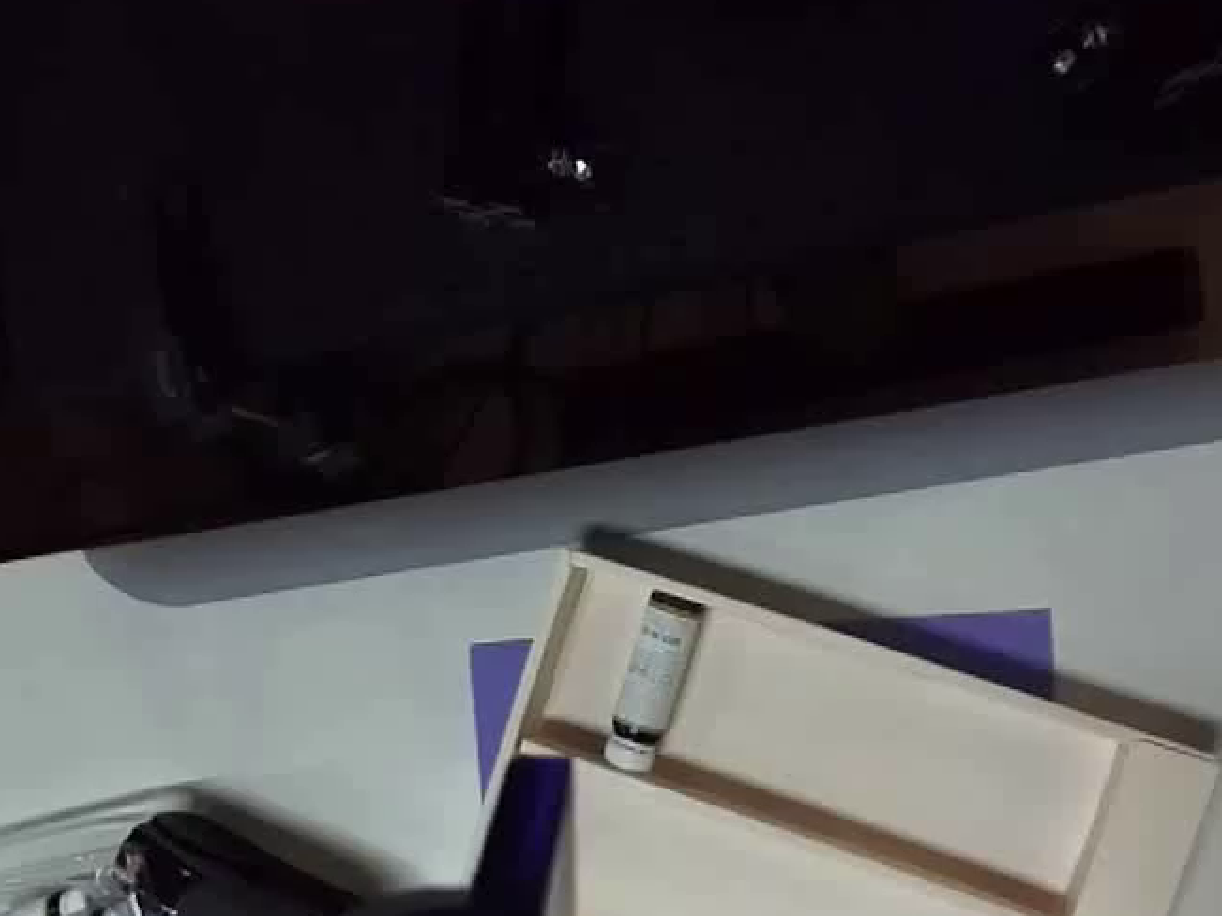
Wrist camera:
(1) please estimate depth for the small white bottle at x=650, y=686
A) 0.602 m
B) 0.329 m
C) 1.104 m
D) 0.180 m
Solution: A
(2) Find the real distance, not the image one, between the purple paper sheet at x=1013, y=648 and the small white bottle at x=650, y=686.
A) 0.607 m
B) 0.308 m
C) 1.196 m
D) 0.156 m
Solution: D
